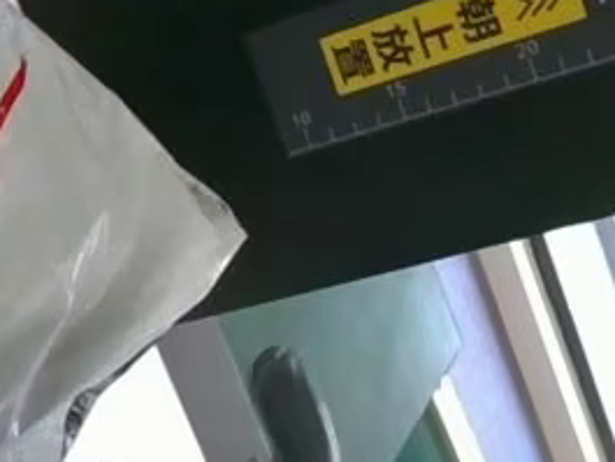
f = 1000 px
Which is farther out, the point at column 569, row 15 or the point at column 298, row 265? As for the point at column 569, row 15 and the point at column 298, row 265, the farther away is the point at column 298, row 265.
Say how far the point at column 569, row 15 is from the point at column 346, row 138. From the point at column 569, row 15 to the point at column 346, row 138 it is 3.2 inches.
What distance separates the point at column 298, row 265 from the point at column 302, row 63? distance from the point at column 298, row 265 to the point at column 302, row 63 is roughly 2.8 inches
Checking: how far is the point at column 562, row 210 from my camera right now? The distance between the camera and the point at column 562, row 210 comes out to 12.0 inches.
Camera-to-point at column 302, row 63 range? The distance between the camera and the point at column 302, row 63 comes out to 12.6 inches.
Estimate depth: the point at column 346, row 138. From where the picture was taken, the point at column 346, row 138 is about 12.7 inches away.
